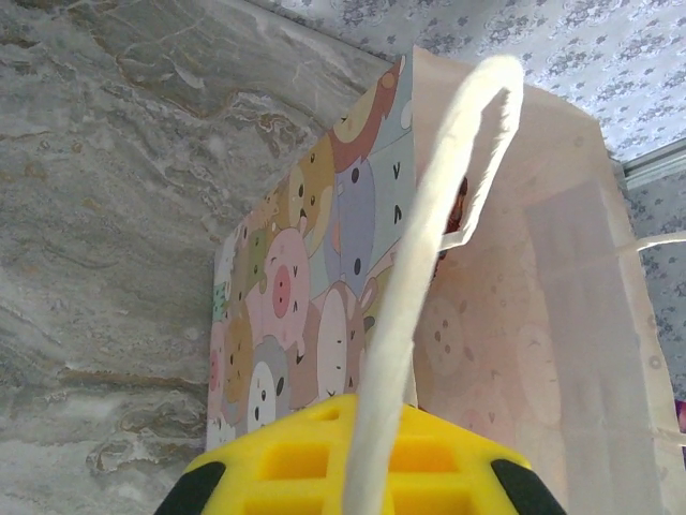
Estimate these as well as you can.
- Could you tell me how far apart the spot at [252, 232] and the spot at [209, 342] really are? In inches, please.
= 5
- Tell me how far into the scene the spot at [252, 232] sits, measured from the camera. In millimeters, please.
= 261
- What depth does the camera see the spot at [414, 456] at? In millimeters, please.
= 71
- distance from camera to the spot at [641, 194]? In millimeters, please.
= 824
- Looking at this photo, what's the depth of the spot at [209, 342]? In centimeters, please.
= 34
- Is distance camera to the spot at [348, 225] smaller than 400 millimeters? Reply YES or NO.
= YES
